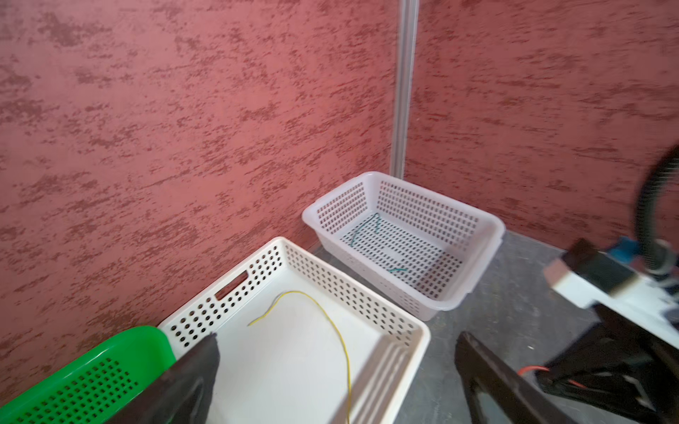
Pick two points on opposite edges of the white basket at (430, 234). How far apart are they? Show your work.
Real size ≈ 35.6 cm
Opposite edges: (344, 183), (476, 282)
Size in pixels = √((476 - 344)² + (282 - 183)²) = 165 px
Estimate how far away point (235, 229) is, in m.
0.438
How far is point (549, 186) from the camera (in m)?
0.562
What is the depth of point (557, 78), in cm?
47.7
